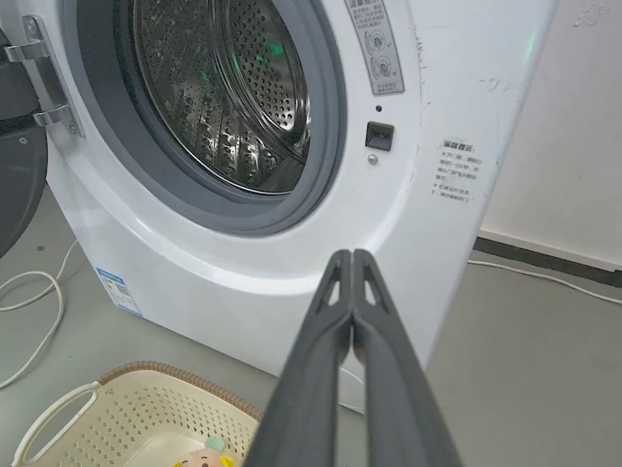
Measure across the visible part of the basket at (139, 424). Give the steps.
Physical size ~ 25.9 cm
Endpoints: (14, 458), (240, 398)
Apparent size = sqrt((240 - 14)**2 + (458 - 398)**2) = 234 px
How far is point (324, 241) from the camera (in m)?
0.381
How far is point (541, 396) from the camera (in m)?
0.609
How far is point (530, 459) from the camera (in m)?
0.528
